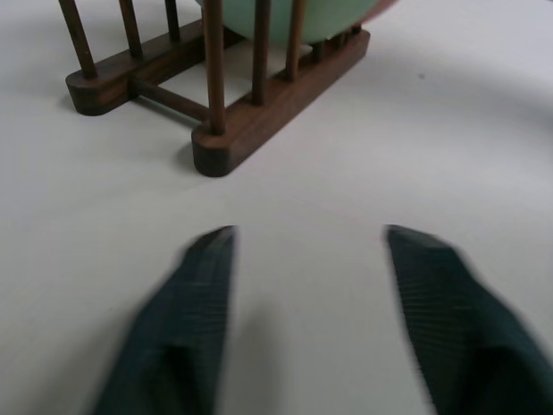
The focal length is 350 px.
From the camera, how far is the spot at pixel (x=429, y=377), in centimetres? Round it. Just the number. 8
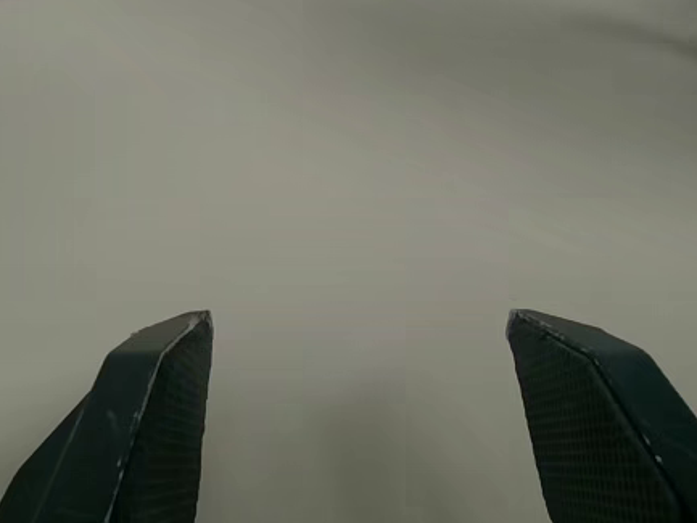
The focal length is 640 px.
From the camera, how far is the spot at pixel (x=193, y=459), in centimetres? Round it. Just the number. 8
